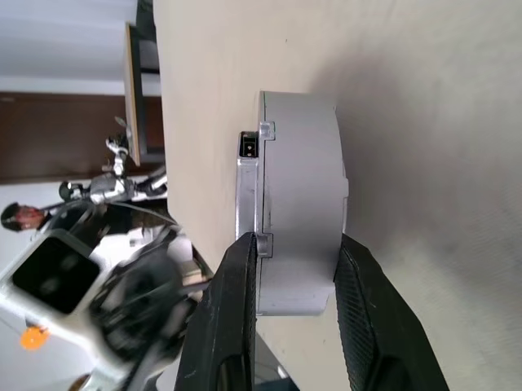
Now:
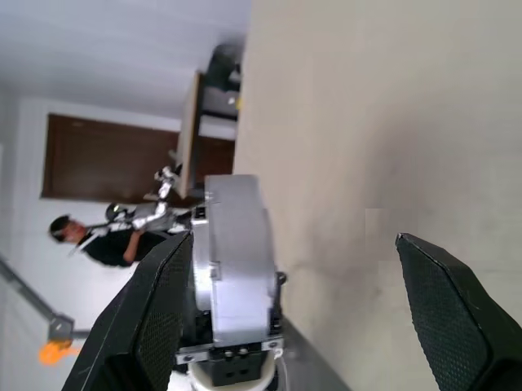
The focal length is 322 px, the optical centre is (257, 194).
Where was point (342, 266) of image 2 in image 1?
hidden
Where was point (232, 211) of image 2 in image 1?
moved
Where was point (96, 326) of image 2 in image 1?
on the gripper
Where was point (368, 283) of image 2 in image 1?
hidden
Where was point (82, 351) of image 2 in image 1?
on the gripper
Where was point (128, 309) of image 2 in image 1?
on the gripper
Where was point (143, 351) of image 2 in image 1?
on the gripper
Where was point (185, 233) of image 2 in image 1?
on the gripper
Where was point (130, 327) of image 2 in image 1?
on the gripper
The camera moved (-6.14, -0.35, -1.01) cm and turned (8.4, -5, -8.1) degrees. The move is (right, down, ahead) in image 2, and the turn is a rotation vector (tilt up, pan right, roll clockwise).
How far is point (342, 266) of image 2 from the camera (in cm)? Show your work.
In image 1: hidden, so can't triangulate
Estimated depth ≈ 25.9 cm
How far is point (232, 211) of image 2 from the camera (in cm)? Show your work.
In image 1: it moved, so can't triangulate
Estimated depth ≈ 16.8 cm
